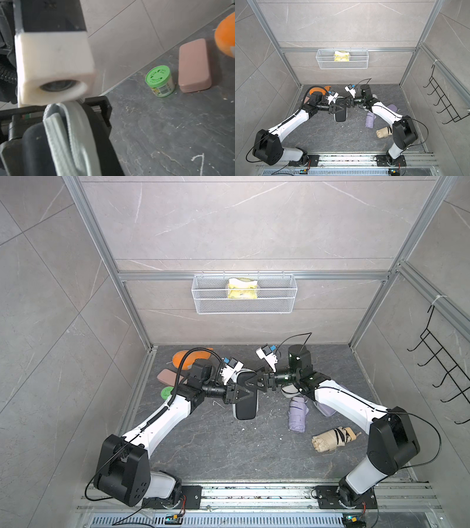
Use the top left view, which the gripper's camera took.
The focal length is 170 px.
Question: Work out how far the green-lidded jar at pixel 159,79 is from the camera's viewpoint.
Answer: About 450 mm.

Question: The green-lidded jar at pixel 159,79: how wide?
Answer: Approximately 62 mm.

